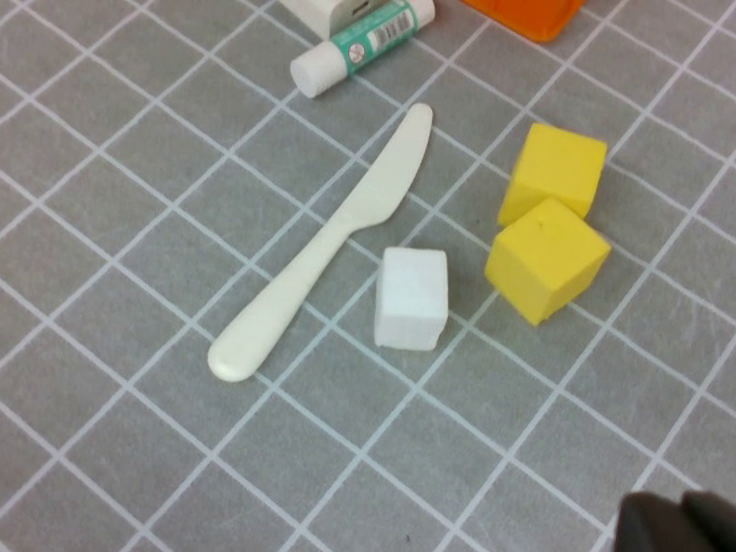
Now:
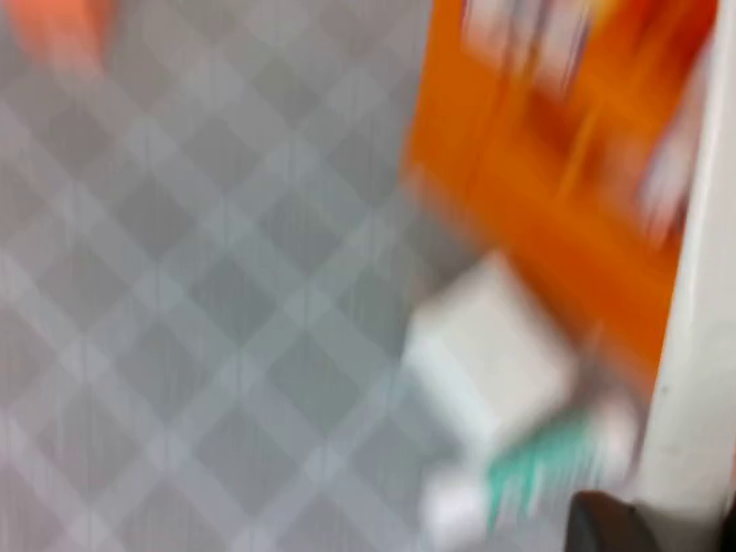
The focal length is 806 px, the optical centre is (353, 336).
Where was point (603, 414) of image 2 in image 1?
out of view
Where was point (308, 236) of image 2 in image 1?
out of view
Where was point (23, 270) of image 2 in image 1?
out of view
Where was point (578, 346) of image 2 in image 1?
out of view
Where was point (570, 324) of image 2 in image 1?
out of view
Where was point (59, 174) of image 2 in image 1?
out of view
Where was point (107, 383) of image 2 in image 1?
out of view
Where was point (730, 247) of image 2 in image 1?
out of view
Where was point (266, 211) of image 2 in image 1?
out of view
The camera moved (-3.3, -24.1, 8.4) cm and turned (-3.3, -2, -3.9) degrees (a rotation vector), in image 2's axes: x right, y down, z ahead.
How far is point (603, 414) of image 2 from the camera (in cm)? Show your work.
Same point in image 1: out of view, so can't triangulate
Estimated depth ≈ 34.6 cm
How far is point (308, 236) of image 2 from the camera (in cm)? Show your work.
Same point in image 1: out of view, so can't triangulate
Estimated depth ≈ 36.4 cm
